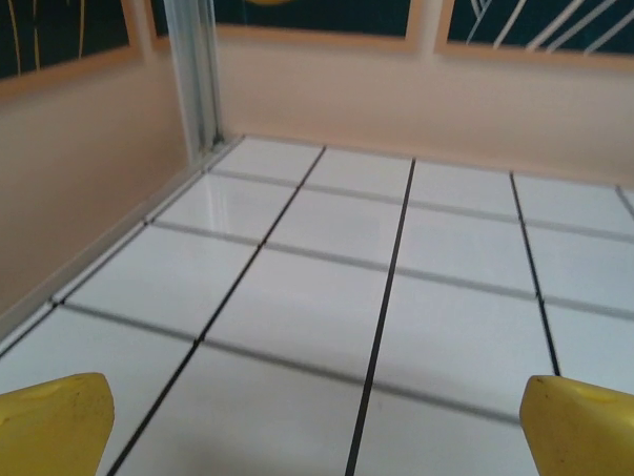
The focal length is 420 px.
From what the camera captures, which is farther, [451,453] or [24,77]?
[24,77]

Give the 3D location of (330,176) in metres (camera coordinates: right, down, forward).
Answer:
(0.014, -0.062, 0.418)

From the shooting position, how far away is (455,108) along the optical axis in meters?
0.457

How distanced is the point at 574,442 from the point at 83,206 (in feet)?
1.271

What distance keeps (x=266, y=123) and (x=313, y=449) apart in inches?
16.47

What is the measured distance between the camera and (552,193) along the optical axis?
1.318 ft

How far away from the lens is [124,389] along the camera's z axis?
0.211 metres

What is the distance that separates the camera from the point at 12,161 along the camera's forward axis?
29.4 centimetres

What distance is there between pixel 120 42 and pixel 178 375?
0.324m

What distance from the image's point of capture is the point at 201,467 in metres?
0.180

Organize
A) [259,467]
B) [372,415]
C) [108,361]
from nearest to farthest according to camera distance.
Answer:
[259,467], [372,415], [108,361]

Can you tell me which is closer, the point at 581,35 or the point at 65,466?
the point at 65,466

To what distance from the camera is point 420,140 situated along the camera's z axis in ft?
1.591

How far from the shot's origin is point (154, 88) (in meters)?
0.442

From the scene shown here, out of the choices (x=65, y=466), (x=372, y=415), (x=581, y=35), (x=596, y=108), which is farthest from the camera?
(x=596, y=108)

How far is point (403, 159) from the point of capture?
0.458 m

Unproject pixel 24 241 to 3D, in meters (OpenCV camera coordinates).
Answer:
(-0.222, 0.002, 0.309)

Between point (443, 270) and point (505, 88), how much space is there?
0.245 meters

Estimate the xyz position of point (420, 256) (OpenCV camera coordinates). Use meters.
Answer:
(0.077, 0.014, 0.313)

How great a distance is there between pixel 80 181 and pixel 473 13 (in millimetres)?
399

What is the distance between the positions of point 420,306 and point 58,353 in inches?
8.52

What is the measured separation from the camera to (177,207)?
0.361m

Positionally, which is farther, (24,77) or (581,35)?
(581,35)
